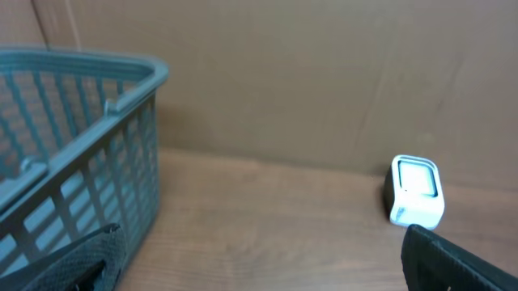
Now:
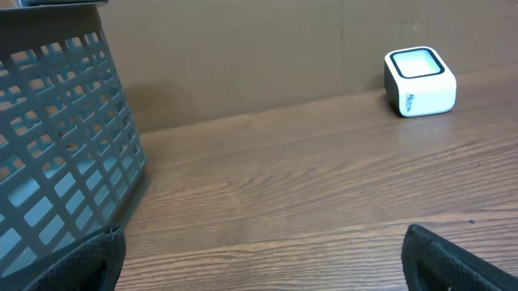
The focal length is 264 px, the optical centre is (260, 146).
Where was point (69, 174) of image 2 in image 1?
hidden
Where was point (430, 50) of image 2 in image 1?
[432, 169]
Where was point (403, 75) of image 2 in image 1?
[402, 186]
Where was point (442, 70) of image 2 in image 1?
[436, 194]
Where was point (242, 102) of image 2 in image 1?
[255, 149]
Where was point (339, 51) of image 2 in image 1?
[355, 136]
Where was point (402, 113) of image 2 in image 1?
[391, 219]
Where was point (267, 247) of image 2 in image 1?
out of view
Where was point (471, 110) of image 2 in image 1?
[449, 234]
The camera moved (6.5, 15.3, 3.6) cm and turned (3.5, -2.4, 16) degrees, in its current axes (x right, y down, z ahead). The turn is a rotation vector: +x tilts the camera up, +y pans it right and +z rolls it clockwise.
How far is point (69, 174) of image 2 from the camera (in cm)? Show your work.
In image 1: hidden, so can't triangulate
Depth by eye ≈ 27.3 cm
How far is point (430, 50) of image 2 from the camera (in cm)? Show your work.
In image 1: (432, 169)
Lens distortion: small
Corrected for the turn = (432, 169) rotated by (-3.5, 2.4, -16) degrees = (450, 135)
Shift in y = 135 − 50 = 85 px
Pixels from centre = 135 − 146 = -11 px
Depth = (focal length × move down − pixels from centre × move ahead) ÷ shift = (264 × 15.3 − (-11) × 3.6) ÷ 85 = (4039.2 − (-39.6)) ÷ 85 = 4078.8 ÷ 85 = 48.0 cm
